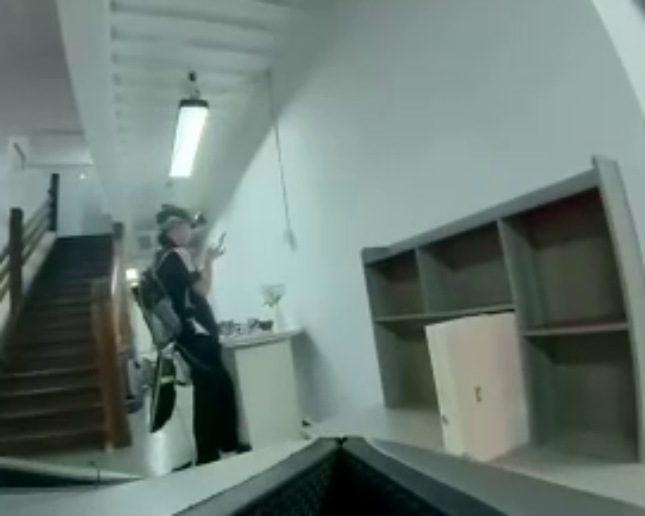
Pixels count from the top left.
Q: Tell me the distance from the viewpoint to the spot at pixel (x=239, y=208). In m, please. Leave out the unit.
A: 2.951
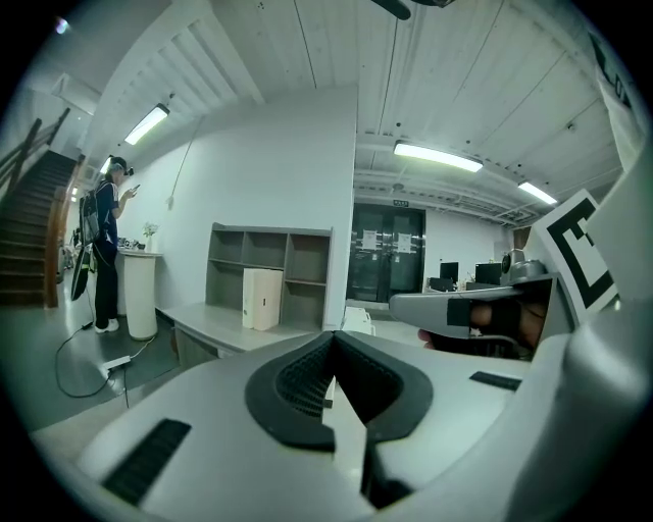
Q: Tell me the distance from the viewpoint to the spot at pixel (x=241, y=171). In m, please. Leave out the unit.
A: 1.045
